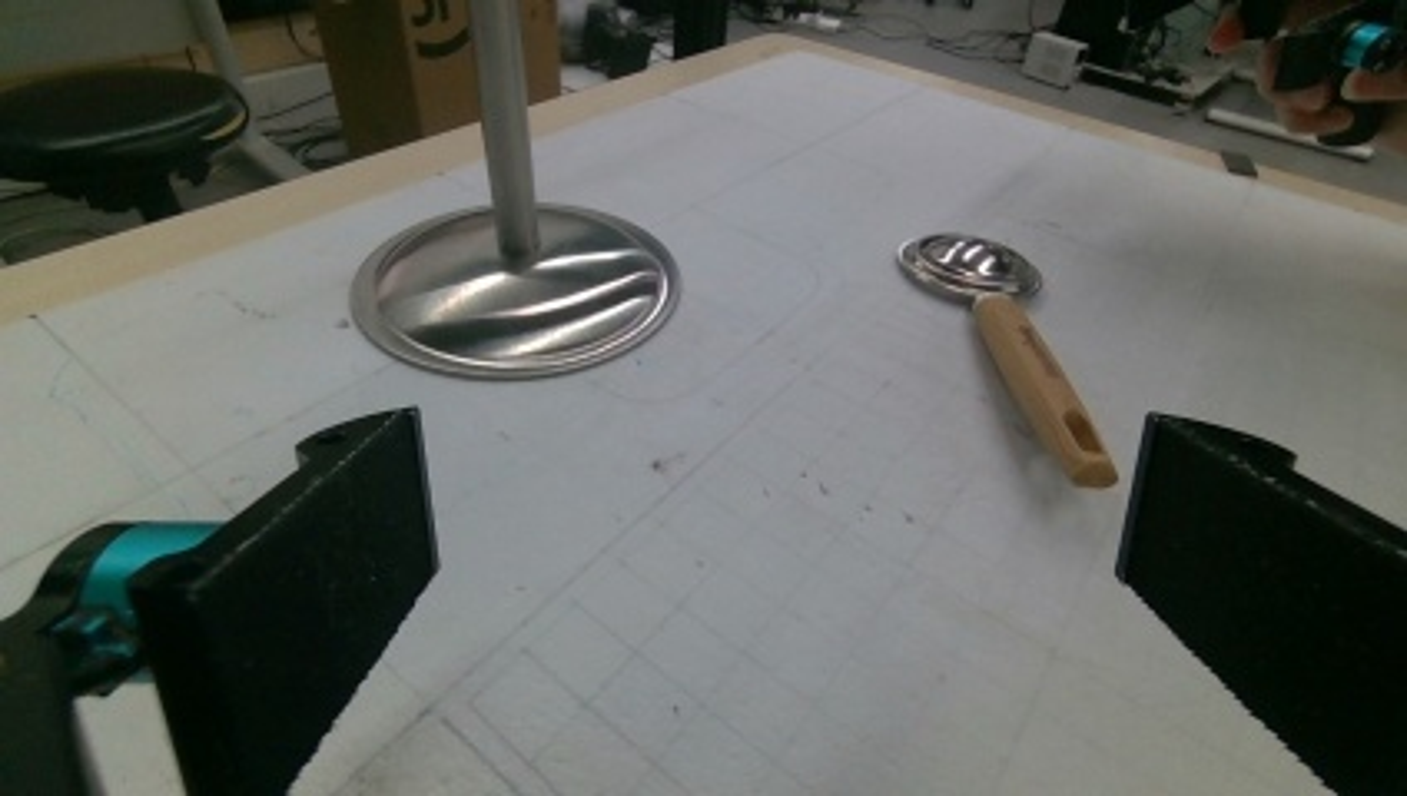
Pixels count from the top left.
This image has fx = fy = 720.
<question>Please work out how wide the wooden handle located at (1027,366) is. (Unit: centimetres) Round it. Just the number.</question>
<answer>2</answer>
<question>From this vantage point, how far off is the wooden handle located at (1027,366)? (Unit: centimetres) Round it. Just the number.</question>
<answer>28</answer>
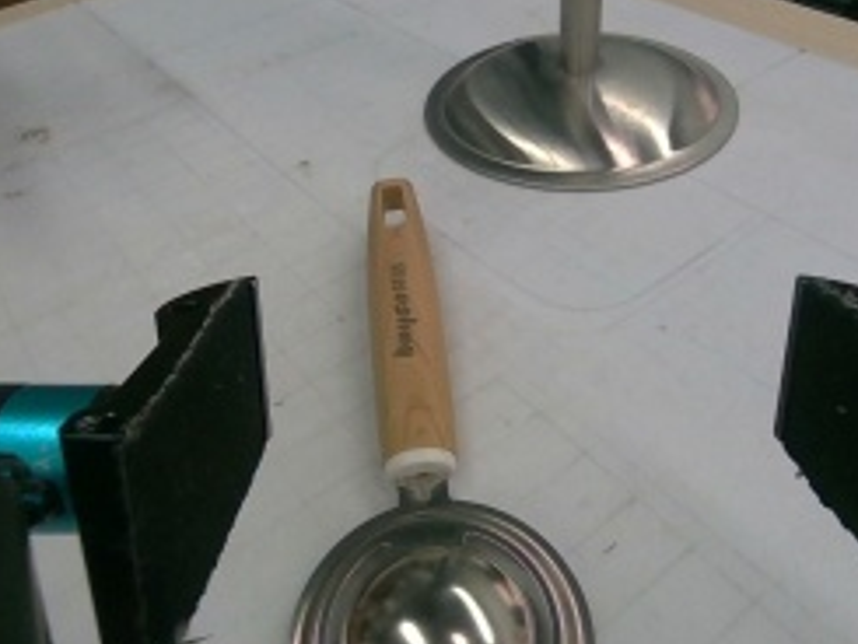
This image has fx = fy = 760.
<question>Please work out how wide the handle located at (411,369) is. (Unit: centimetres) Round it. Just the number.</question>
<answer>2</answer>
<question>From this vantage point, how far off is the handle located at (411,369)? (Unit: centimetres) Round it. Just the number.</question>
<answer>22</answer>
